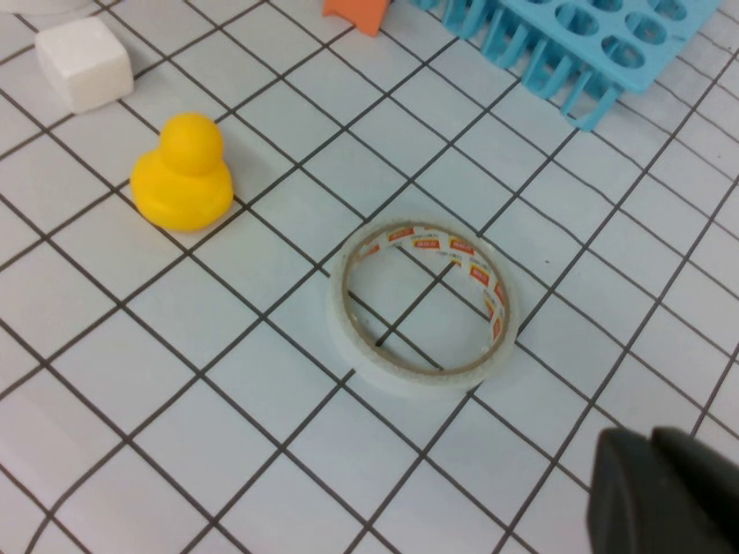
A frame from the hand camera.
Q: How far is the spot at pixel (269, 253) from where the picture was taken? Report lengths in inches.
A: 13.5 inches.
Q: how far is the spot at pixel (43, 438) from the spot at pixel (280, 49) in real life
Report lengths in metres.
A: 0.251 metres.
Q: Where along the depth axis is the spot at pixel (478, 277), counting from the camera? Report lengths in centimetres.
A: 35.7 centimetres.
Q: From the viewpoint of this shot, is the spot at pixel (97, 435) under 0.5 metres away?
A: Yes.
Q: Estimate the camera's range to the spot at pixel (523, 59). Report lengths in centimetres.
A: 45.2 centimetres.
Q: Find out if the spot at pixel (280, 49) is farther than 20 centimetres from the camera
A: Yes.
